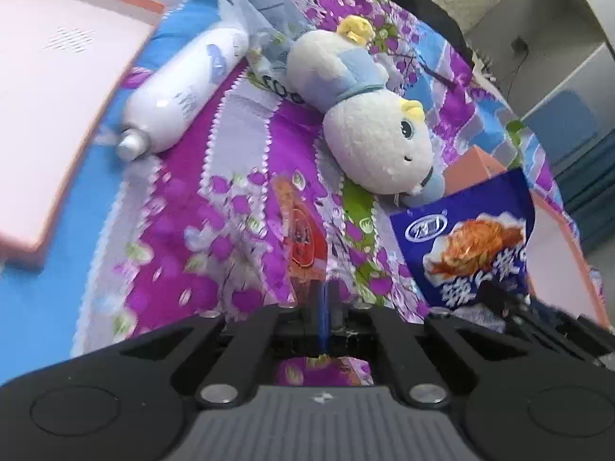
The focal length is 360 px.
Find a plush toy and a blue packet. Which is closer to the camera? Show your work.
Plush toy: at (376, 132), depth ≈ 36.0 cm
Blue packet: at (461, 240), depth ≈ 24.8 cm
Depths: 24.8 < 36.0
Answer: blue packet
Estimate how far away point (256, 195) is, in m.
0.315
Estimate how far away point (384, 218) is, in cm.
41.9
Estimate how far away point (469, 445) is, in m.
0.045
